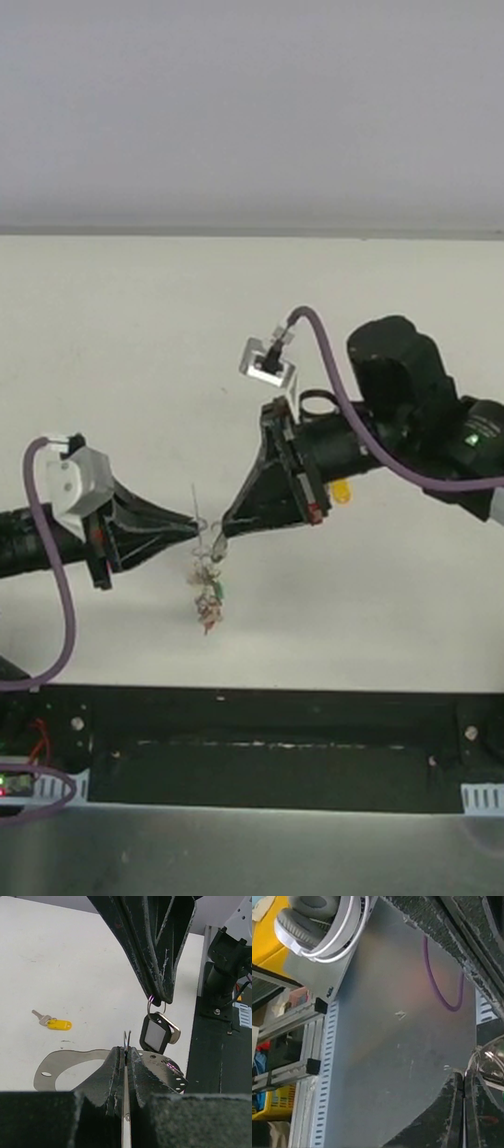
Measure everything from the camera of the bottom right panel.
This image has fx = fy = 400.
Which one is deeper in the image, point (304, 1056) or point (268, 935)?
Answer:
Point (268, 935).
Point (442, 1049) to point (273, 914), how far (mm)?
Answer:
2256 millimetres.
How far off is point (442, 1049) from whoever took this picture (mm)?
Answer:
542 millimetres.
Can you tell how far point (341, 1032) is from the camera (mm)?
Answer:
765 millimetres.
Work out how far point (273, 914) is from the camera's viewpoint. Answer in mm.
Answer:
2582 millimetres.
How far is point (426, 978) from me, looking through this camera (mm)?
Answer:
611 millimetres.
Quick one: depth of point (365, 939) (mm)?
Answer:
793 millimetres.
